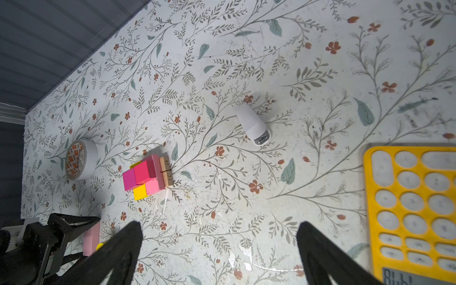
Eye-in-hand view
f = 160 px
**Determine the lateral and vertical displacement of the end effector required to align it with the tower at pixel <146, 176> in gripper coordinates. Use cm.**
Left by 11.5 cm, then down by 7.9 cm

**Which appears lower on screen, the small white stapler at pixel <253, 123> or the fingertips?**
The fingertips

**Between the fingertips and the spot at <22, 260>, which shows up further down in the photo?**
The spot at <22, 260>

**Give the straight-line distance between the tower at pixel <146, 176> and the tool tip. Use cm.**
About 20.1 cm

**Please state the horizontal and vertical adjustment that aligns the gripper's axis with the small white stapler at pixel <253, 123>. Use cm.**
Right by 4.3 cm, then up by 1.4 cm

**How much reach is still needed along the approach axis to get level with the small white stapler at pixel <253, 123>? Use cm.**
About 12.2 cm

